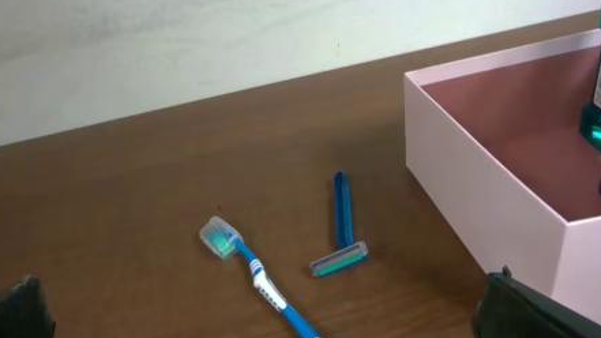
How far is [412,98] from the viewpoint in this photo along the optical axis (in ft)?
1.163

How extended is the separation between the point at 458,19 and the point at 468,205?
41.0cm

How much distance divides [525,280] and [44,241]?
1.290 feet

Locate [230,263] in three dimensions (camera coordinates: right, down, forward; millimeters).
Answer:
(-55, 73, 345)

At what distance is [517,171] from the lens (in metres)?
0.387

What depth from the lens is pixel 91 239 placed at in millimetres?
394

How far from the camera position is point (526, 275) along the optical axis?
252 millimetres

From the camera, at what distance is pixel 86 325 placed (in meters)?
0.314

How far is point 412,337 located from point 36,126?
567 millimetres

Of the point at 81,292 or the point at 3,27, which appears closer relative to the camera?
the point at 81,292

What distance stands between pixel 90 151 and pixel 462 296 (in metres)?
0.453

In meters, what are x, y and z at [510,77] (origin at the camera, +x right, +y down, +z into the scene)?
(0.174, -0.077, 0.377)

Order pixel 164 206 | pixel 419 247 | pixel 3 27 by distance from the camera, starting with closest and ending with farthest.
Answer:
pixel 419 247, pixel 164 206, pixel 3 27

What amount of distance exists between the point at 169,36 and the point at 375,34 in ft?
0.921

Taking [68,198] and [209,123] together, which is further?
[209,123]

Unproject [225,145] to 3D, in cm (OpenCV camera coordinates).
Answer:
(-8.6, -2.7, 49.9)

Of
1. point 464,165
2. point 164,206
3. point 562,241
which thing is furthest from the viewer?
point 164,206

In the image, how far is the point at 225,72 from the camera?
1.981 ft

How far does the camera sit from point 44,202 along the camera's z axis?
1.503 feet

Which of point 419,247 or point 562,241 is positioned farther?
point 419,247

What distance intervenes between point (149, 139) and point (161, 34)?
0.463 ft

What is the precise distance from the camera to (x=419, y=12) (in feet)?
1.992

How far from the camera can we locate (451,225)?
341 mm
